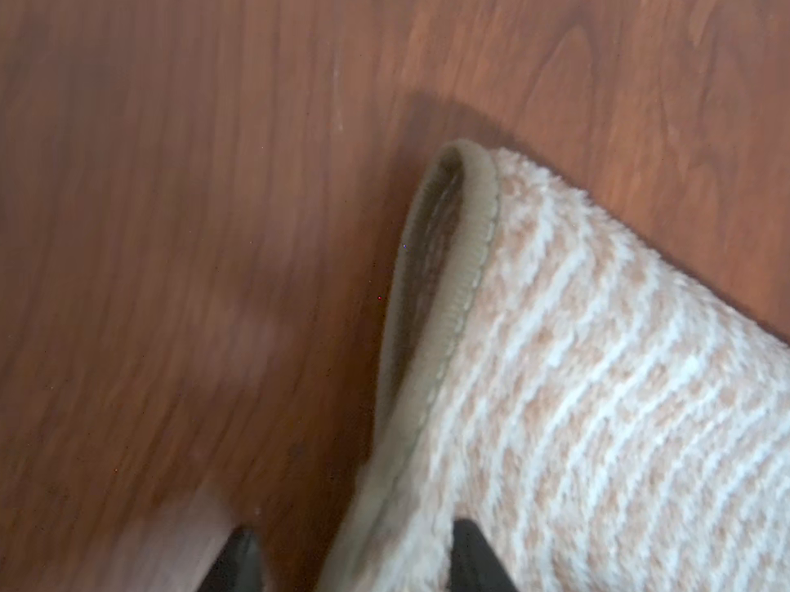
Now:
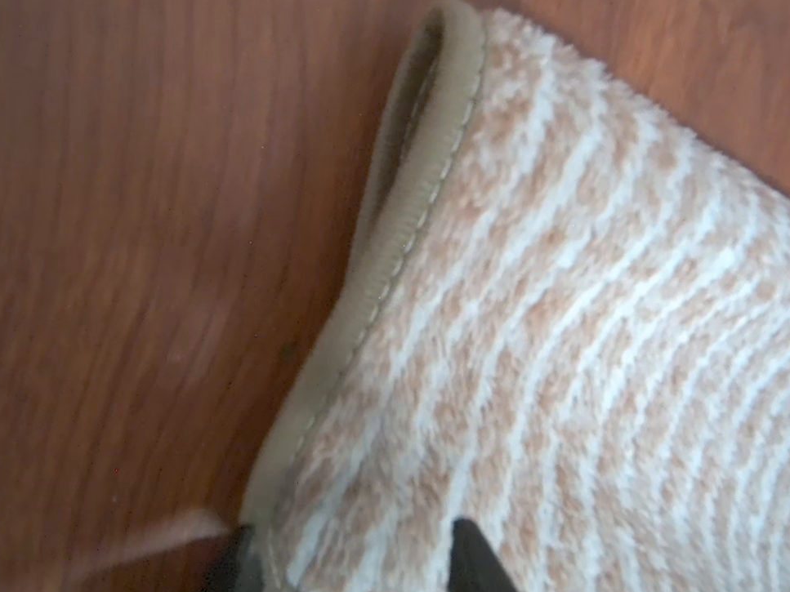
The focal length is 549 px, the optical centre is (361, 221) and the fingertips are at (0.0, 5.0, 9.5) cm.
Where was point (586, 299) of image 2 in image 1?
[573, 398]
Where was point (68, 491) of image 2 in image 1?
[86, 584]
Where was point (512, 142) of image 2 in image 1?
[523, 257]
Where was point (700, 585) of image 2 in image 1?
out of view
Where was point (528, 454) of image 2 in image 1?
[527, 550]
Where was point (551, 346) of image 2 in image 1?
[545, 444]
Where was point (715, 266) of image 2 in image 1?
[682, 372]
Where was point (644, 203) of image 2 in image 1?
[618, 312]
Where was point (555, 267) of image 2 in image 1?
[546, 365]
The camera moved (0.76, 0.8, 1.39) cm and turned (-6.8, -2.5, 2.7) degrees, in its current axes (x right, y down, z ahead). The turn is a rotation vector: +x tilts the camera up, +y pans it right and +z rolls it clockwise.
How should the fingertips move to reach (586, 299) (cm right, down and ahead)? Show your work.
Match in image 1: (573, 398)
Lens distortion: small, but non-square pixels can throw off triangulation
Depth by eye ≈ 11.9 cm
Right of the camera = (x − centre x) × depth ÷ focal length = (586 − 361) × 11.9 ÷ 549 = 4.9 cm
Down from the camera = (y − centre y) × depth ÷ focal length = (299 − 221) × 11.9 ÷ 549 = 1.7 cm
Offset = (right, down, depth) − fingertips = (4.9, 1.7, 11.9) − (0.0, 5.0, 9.5) = (4.9, -3.3, 2.4) cm
Between the fingers? no
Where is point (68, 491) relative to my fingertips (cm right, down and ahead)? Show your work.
Match in image 1: (86, 584)
Lens distortion: small
Without the rotation = (86, 584) rotated by (6.8, 2.5, -2.7) degrees = (147, 502)
Shift in x = 147 − 68 = 79 px
Pixels from centre = 147 − 361 = -214 px
Depth = (focal length × move right − pixels from centre × move ahead) ÷ shift = (549 × 0.76 − (-214) × 1.39) ÷ 79 = (417.24 − (-297.46)) ÷ 79 = 714.7 ÷ 79 = 9.0 cm
Right of the camera ≈ -4.8 cm
Down from the camera ≈ 4.2 cm
Offset = (right, down, depth) − fingertips = (-4.8, 4.2, 9.0) − (0.0, 5.0, 9.5) = (-4.8, -0.8, -0.5) cm
Between the fingers? maybe
